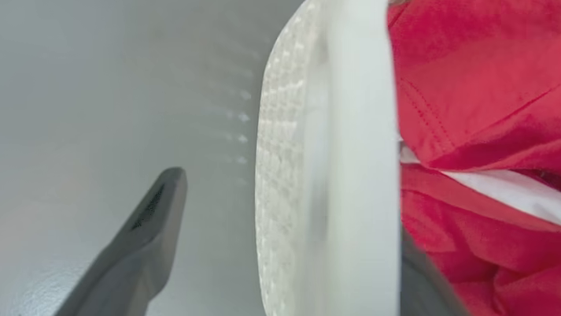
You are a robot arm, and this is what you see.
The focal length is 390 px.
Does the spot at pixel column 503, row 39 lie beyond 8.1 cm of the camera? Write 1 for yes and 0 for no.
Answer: 1
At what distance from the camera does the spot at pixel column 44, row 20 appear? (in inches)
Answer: 7.1 in.
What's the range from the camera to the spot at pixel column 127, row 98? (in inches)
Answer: 7.6 in.
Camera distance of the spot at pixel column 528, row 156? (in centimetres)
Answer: 15.4 cm.
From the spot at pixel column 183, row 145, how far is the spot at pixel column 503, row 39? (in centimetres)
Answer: 15.0 cm.
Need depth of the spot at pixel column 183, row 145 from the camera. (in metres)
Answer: 0.199 m.
